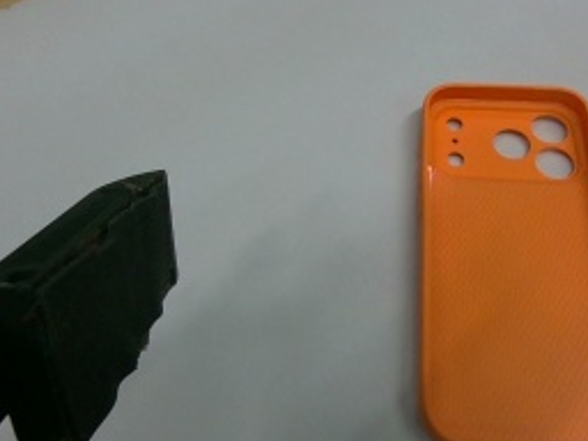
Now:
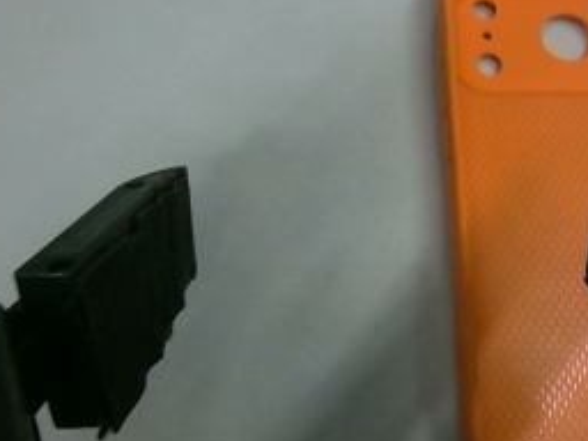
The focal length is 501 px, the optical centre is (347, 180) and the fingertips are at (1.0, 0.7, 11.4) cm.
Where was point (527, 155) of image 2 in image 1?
[479, 219]
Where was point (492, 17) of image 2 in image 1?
[459, 129]
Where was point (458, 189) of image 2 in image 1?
[426, 237]
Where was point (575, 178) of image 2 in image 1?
[516, 240]
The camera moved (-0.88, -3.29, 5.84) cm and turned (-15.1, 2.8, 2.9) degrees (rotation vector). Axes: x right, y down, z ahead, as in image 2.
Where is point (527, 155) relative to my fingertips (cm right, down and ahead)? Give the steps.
In image 1: (479, 219)
Lens distortion: small
Without the rotation = (479, 219) rotated by (15.1, -2.8, -2.9) degrees = (453, 80)
Parallax in y = 80 - 155 = -75 px
Pixels from centre = 80 - 180 = -100 px
Depth = (focal length * move down - pixels from centre * move ahead) / parallax = (501 * (-3.29) - (-100) * 5.84) / (-75) = (-1648.29 - (-584)) / (-75) = -1064.29 / (-75) = 14.2 cm
Right of the camera = (x - centre x) * depth / focal length = (527 - 347) * 14.2 / 501 = 5.1 cm
Down from the camera = (y - centre y) * depth / focal length = (155 - 180) * 14.2 / 501 = -0.7 cm
From the fingertips = (right, down, depth) - fingertips = (5.1, -0.7, 14.2) - (1.0, 0.7, 11.4) = (4.1, -1.4, 2.8) cm
Between the fingers? no
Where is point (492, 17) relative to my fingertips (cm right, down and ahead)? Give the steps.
In image 1: (459, 129)
Lens distortion: small
Without the rotation = (459, 129) rotated by (15.1, -2.8, -2.9) degrees = (434, -16)
Parallax in x = 434 - 492 = -58 px
Pixels from centre = 434 - 347 = 87 px
Depth = (focal length * move right - pixels from centre * move ahead) / parallax = (501 * (-0.88) - 87 * 5.84) / (-58) = (-440.88 - 508.08) / (-58) = -948.96 / (-58) = 16.4 cm
Right of the camera = (x - centre x) * depth / focal length = (492 - 347) * 16.4 / 501 = 4.7 cm
Down from the camera = (y - centre y) * depth / focal length = (17 - 180) * 16.4 / 501 = -5.3 cm
From the fingertips = (right, down, depth) - fingertips = (4.7, -5.3, 16.4) - (1.0, 0.7, 11.4) = (3.7, -6.0, 5.0) cm
Between the fingers? no
